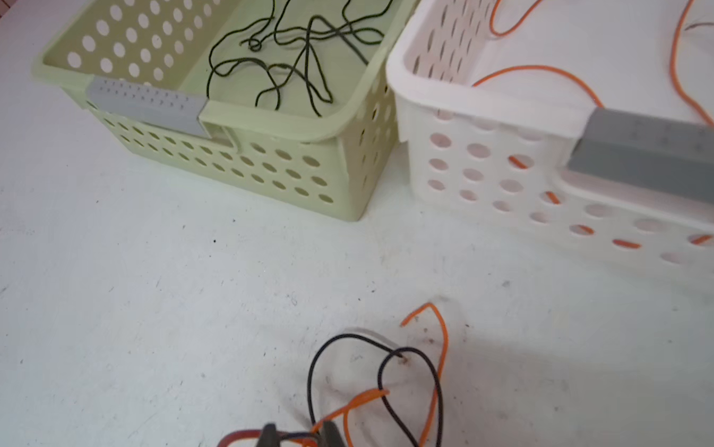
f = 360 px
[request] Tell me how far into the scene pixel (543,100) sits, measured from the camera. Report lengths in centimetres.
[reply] 22.4 centimetres
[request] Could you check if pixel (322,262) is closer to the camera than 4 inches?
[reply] no
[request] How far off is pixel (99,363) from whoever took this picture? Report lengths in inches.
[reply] 7.1 inches
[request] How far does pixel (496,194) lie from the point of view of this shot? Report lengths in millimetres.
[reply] 167 millimetres
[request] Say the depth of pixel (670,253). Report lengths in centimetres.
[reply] 15.3 centimetres
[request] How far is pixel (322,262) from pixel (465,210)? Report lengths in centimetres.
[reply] 7.6 centimetres
